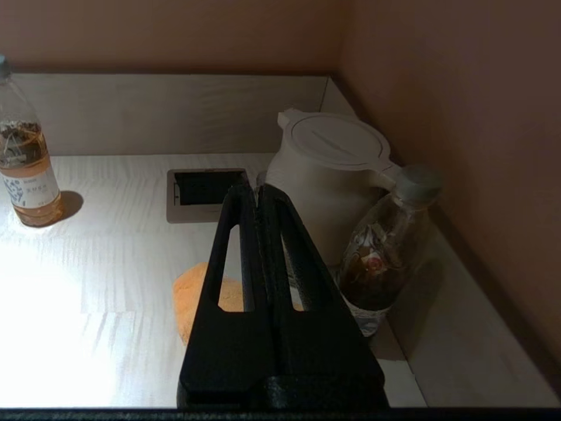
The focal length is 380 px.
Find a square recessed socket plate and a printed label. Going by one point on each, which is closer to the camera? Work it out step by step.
Square recessed socket plate: pixel (197, 186), depth ≈ 60.7 cm
Printed label: pixel (34, 190), depth ≈ 50.3 cm
Depths: 50.3 < 60.7
Answer: printed label
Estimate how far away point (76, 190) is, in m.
0.61
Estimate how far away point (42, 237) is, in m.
0.53
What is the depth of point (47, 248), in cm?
51.7
